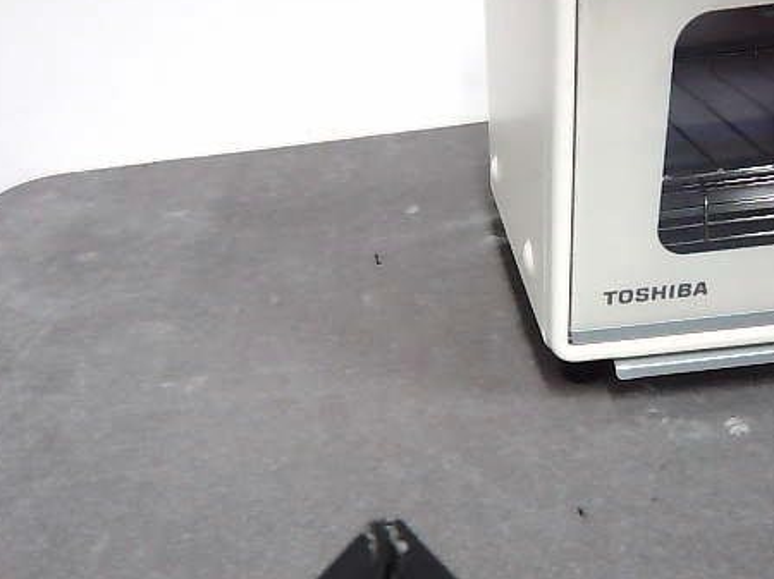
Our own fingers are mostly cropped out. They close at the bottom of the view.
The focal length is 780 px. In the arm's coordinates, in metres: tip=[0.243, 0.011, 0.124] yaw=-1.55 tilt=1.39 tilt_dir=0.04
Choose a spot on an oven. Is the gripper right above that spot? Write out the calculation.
Oven: pixel (676, 246)
Going straight down, the gripper lands: below the image
Error right in the image: about 0.109 m
Error up in the image: about 0.204 m
Image right, in the arm's axes = (cos(yaw), sin(yaw)) = (cos(-1.55), sin(-1.55)) = (0.021, -1.000)
Image up, in the arm's axes = (-sin(yaw), cos(yaw)) = (1.000, 0.021)
Move = error right * image right + error up * image up = 0.109 * (0.021, -1.000) + 0.204 * (1.000, 0.021) = (0.206, -0.105) m
Target = tip + move = (0.243, 0.011) + (0.206, -0.105) = (0.449, -0.094) m
Length of the move = sqrt(0.206^2 + (-0.105)^2) = 0.231 m
Lined up (within 0.02 m)? 0.231 >= 0.02, so no
